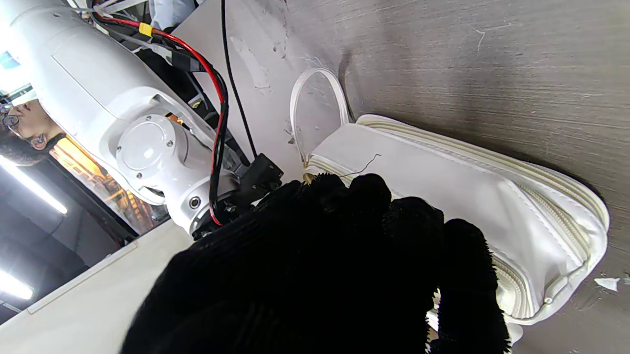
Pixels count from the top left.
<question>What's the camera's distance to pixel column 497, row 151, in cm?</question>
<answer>20.0 cm from the camera.</answer>
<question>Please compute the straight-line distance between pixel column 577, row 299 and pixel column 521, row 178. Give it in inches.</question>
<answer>~5.2 in</answer>
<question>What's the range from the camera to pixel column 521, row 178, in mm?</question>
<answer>Maybe 182 mm.</answer>
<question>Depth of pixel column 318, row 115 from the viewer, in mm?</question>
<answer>That's 390 mm.</answer>
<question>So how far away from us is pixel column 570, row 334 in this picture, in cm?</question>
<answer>It's roughly 25.0 cm from the lens.</answer>
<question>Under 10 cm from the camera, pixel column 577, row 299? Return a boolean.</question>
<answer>false</answer>
